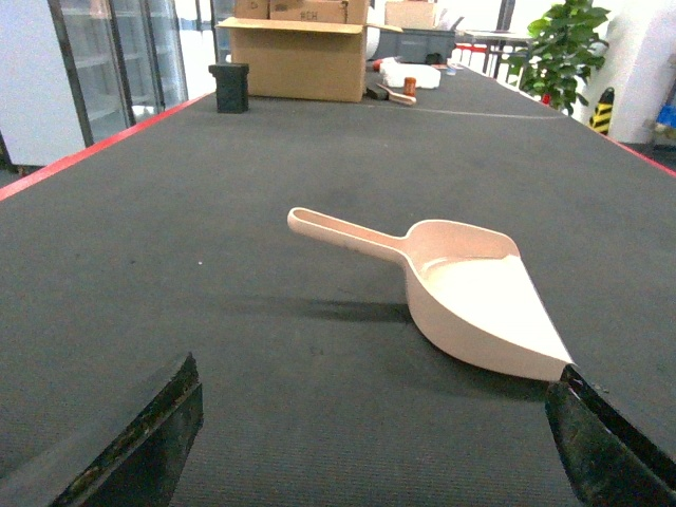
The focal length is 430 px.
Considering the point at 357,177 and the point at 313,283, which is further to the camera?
the point at 357,177

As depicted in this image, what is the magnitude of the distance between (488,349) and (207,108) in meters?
1.22

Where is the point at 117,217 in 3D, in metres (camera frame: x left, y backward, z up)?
(0.341, -0.625, 0.069)

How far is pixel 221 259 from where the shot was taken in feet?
1.75

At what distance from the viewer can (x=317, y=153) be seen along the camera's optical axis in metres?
0.95

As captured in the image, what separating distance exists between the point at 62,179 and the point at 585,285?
844mm

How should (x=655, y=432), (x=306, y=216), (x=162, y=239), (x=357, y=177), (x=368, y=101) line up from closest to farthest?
(x=655, y=432), (x=306, y=216), (x=162, y=239), (x=357, y=177), (x=368, y=101)

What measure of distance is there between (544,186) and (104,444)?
90.2 cm

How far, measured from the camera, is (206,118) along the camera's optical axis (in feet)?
3.90

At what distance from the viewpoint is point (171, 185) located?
748mm

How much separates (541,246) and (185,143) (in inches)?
31.04

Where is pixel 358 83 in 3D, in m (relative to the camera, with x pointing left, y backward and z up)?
(-0.036, -1.459, 0.620)

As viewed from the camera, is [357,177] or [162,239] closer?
[162,239]

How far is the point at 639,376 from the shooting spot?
1.275 ft

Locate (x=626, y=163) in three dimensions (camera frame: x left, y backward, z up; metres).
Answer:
(-0.667, -1.005, 0.240)

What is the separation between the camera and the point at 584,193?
0.81 meters

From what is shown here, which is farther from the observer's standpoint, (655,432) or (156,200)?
(156,200)

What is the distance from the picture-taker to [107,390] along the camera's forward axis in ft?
1.14

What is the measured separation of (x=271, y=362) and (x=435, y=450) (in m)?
0.16

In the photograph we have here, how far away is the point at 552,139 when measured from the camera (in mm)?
1167

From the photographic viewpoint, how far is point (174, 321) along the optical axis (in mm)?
426

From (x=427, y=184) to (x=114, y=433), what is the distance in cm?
78.7

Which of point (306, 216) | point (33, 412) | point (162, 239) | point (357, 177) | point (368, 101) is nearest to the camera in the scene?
point (33, 412)
